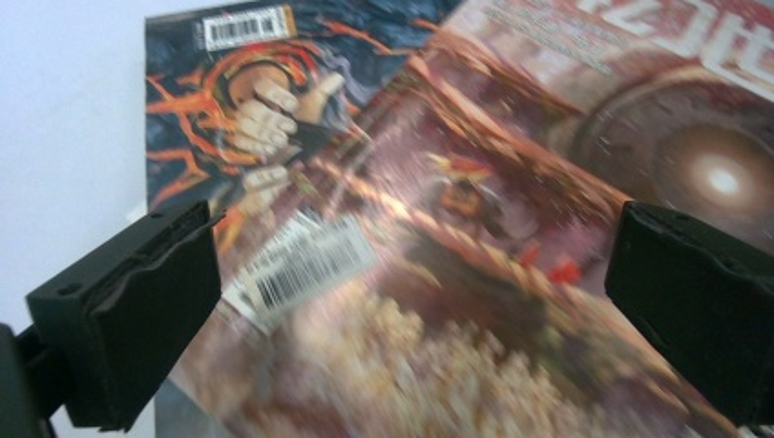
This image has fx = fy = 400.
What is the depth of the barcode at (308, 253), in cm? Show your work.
Real size ≈ 4.7 cm
Edges: (230, 305), (357, 222)
Size in the image = √((357 − 230)² + (305 − 222)²) = 152 px
Depth = focal length × real size ÷ size in the image = 400 × 4.7 ÷ 152 = 12.4 cm
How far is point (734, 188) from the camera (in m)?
0.14
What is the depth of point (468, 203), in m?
0.13
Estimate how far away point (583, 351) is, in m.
0.12
